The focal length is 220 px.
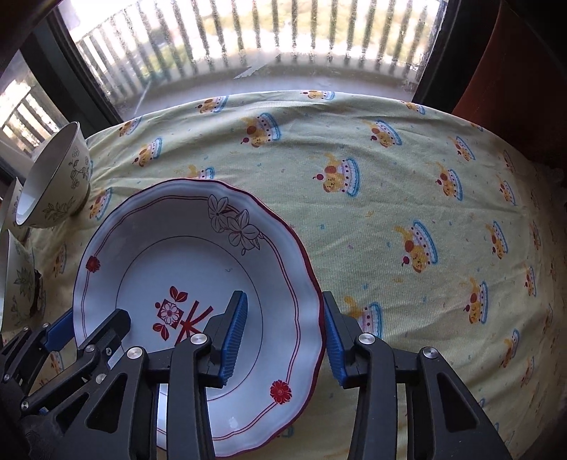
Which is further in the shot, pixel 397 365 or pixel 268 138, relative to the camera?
pixel 268 138

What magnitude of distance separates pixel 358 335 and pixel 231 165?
0.494 ft

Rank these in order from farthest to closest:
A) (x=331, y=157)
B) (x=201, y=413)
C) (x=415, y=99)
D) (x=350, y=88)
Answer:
(x=350, y=88) → (x=415, y=99) → (x=331, y=157) → (x=201, y=413)

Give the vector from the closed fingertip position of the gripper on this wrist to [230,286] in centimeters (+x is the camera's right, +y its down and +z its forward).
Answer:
(-3.3, -0.9, 0.0)

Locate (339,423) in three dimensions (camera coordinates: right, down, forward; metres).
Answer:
(0.038, 0.119, 0.103)

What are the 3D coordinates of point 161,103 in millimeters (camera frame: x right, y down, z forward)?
(-956, -1108, 1286)

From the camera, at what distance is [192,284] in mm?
132

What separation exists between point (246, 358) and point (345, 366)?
0.072 meters

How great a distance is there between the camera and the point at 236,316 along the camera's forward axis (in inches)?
3.85

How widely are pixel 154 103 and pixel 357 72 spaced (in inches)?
65.53

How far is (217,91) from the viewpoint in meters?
1.285

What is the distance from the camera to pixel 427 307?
0.409ft

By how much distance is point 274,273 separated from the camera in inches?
4.58

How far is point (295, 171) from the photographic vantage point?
0.161m

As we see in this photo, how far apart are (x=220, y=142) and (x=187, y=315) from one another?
0.475 ft

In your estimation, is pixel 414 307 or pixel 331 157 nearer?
pixel 414 307

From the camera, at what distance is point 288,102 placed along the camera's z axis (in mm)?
184

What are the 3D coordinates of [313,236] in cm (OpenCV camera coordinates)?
(2.1, -0.4, 14.5)

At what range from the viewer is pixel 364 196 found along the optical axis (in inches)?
6.01

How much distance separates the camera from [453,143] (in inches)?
6.80

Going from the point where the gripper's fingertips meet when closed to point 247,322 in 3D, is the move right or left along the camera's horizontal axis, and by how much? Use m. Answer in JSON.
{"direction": "left", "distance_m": 0.022}

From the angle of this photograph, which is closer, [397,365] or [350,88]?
[397,365]

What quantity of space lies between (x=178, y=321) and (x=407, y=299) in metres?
0.155

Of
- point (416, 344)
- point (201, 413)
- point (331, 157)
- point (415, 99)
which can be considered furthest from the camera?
point (415, 99)

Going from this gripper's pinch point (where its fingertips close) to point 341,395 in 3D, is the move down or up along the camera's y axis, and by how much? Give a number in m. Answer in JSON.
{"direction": "down", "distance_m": 0.060}

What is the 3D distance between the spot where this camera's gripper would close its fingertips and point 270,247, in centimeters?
3.6

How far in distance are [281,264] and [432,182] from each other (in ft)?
0.513
